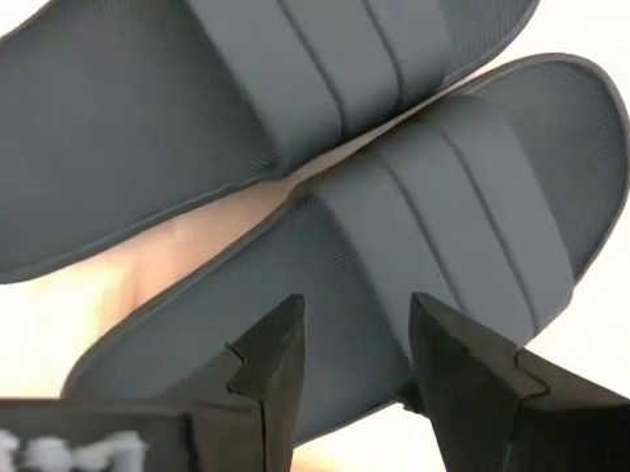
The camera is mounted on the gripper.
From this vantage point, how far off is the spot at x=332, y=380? 6.4 inches.
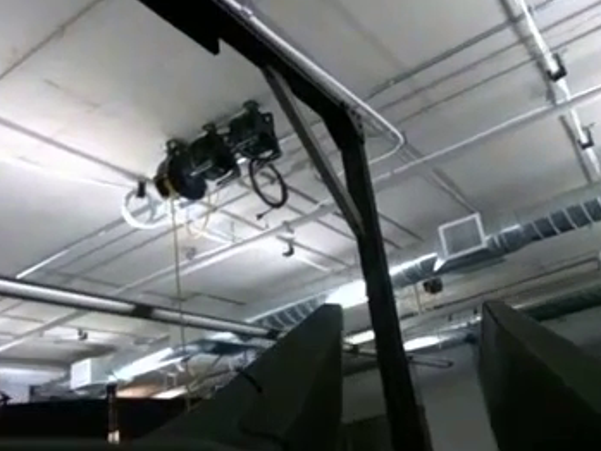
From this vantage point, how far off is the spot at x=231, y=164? 125.4 inches.
